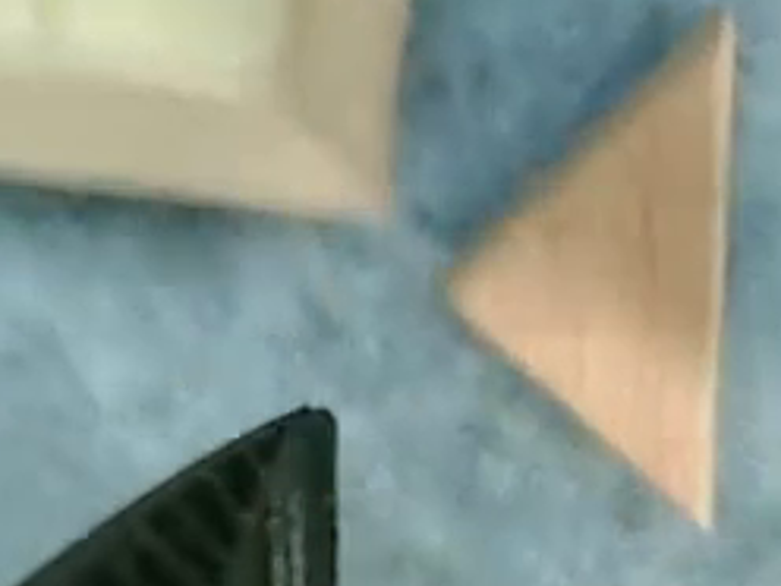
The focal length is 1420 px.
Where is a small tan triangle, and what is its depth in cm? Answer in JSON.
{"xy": [596, 281], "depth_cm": 12.9}
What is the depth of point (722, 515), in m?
0.14
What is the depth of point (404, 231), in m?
0.13
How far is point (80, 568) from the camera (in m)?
0.10
